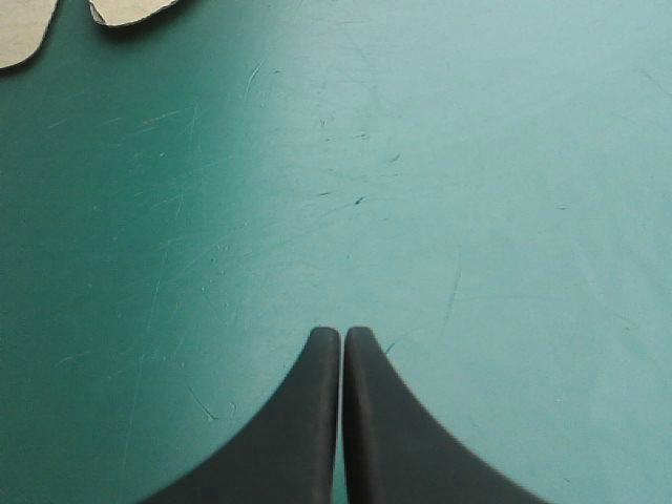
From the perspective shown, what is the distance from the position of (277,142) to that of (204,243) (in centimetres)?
6.9

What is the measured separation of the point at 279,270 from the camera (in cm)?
25.2

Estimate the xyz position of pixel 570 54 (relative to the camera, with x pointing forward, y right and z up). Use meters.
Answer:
(0.304, 0.137, 0.101)

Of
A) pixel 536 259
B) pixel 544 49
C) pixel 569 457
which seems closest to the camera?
pixel 569 457

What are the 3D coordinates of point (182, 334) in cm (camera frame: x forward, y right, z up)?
(24.0, -7.0, -4.9)

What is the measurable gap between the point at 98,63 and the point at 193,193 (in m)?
0.113

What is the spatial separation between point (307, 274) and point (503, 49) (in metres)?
0.180

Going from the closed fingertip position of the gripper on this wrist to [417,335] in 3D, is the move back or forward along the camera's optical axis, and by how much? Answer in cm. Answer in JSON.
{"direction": "forward", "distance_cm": 11.3}

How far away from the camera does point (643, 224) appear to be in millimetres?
255

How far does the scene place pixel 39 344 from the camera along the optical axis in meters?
0.241

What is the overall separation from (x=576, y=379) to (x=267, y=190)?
17.0 cm

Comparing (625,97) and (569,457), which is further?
(625,97)

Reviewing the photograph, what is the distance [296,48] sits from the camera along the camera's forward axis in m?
0.314

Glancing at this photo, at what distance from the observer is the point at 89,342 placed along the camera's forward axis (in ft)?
0.788

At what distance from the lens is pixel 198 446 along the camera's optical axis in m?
0.219

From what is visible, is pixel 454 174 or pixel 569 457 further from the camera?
pixel 454 174

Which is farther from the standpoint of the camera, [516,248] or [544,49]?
[544,49]

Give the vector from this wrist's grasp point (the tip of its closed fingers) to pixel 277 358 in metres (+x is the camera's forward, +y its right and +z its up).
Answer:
(0.111, -0.027, -0.027)

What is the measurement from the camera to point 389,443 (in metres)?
0.074

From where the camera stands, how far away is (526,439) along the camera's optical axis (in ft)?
0.706

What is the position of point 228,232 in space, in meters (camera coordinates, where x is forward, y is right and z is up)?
(0.262, -0.054, -0.003)

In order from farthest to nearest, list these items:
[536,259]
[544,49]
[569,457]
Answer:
1. [544,49]
2. [536,259]
3. [569,457]

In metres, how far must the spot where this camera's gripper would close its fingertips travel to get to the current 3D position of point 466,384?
0.122

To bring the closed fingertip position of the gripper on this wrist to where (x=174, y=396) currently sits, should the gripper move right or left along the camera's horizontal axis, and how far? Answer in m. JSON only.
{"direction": "left", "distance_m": 0.071}

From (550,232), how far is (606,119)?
79 mm

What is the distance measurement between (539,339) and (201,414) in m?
0.152

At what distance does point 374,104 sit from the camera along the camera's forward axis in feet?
0.965
